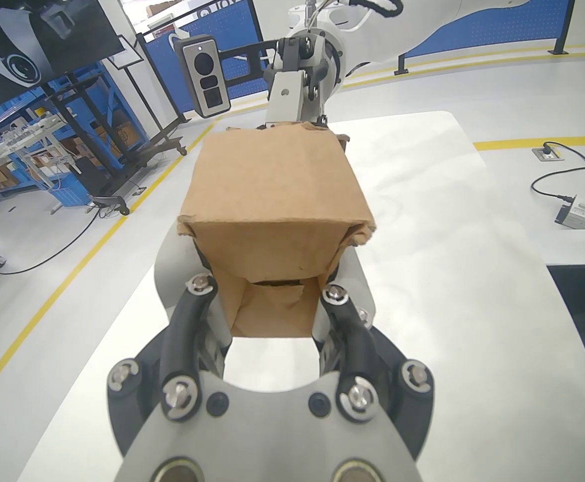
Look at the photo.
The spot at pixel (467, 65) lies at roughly 2281 mm from the camera.
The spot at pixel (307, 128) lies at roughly 113 mm from the camera.
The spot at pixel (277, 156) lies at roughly 98 mm from the camera.
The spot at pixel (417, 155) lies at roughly 508 mm from the camera.
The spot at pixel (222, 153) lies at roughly 98 mm from the camera.
